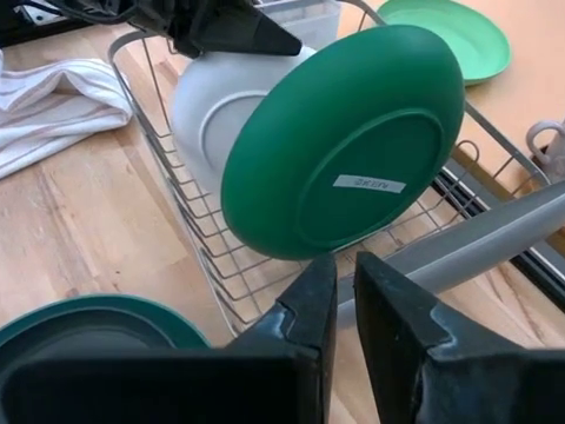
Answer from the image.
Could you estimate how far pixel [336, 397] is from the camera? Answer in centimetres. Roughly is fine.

37 cm

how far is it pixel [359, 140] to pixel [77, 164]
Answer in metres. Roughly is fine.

0.40 m

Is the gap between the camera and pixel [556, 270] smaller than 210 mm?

no

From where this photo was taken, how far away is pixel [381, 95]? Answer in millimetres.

261 mm

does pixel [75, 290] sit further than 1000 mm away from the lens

no

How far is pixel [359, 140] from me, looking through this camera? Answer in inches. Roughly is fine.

11 in

